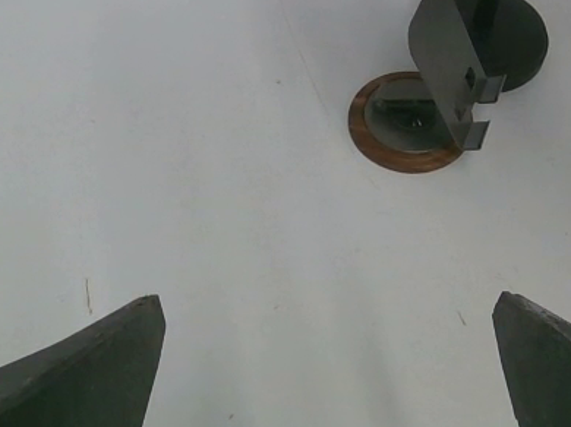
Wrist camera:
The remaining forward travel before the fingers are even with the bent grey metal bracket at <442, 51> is 23.3 centimetres.
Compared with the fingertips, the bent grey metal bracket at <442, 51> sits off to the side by 7.0 centimetres to the right.
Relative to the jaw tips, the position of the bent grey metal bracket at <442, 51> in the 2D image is higher.
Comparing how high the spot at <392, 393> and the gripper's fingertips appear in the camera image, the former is lower.
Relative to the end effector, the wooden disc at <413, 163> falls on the right.
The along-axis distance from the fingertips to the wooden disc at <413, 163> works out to 21.4 centimetres.
